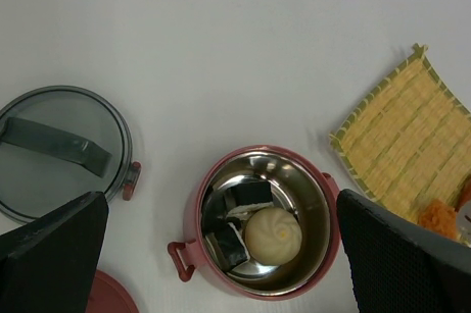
For a two-finger grasp, how wide is the pale round bun near [273, 235]? Round it.
Answer:
roughly 6 centimetres
distance from camera to the pale round bun near [273, 235]? Round it.
Answer:
Its depth is about 39 centimetres.
